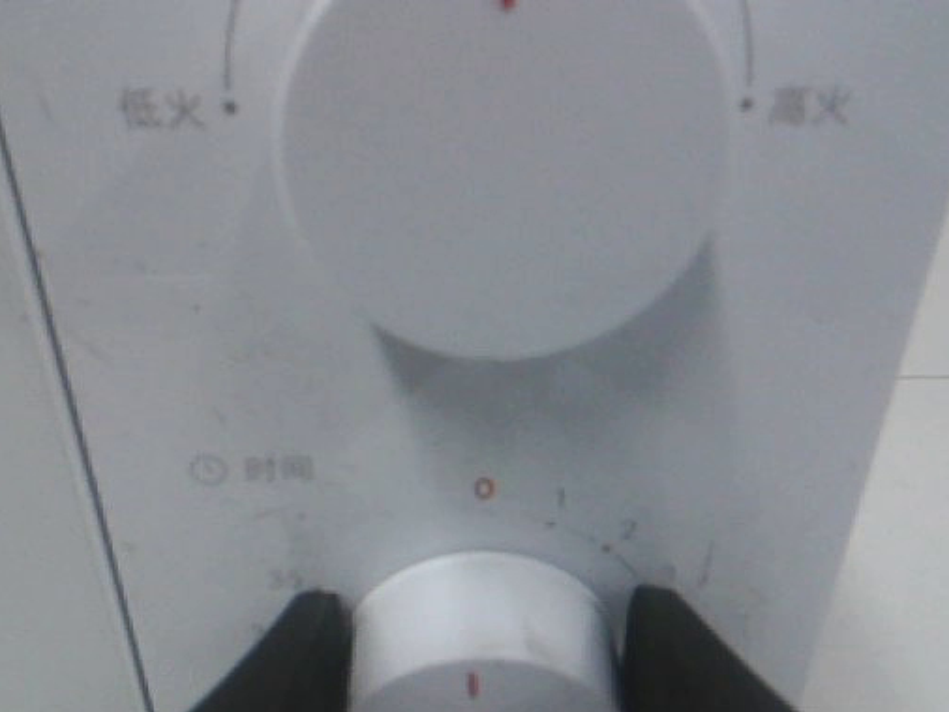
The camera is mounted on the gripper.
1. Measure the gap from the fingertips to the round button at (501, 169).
About 6.8 centimetres.
